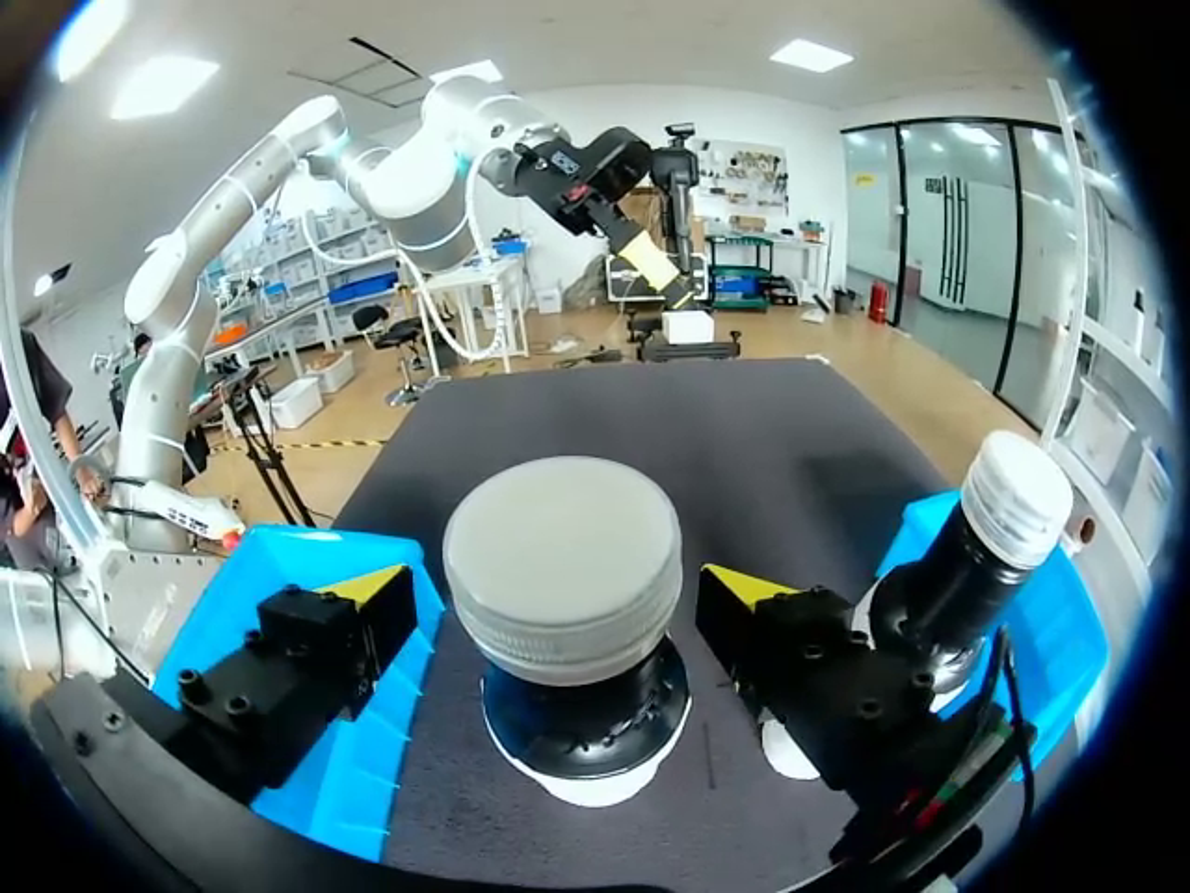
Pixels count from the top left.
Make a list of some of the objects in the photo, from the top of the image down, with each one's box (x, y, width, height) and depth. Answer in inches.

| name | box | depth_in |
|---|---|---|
| white box | [363, 227, 27, 28] | 134.8 |
| blue plastic bin | [327, 272, 71, 33] | 137.9 |
| blue plastic bin | [716, 275, 43, 19] | 136.4 |
| red fire extinguisher | [868, 281, 21, 43] | 117.7 |
| white box | [536, 288, 27, 26] | 147.9 |
| black office chair | [351, 305, 73, 101] | 89.1 |
| white box | [662, 311, 52, 33] | 90.9 |
| white box | [307, 350, 48, 43] | 101.9 |
| white box | [270, 376, 54, 54] | 87.0 |
| black bottle with white cap | [444, 456, 246, 351] | 2.7 |

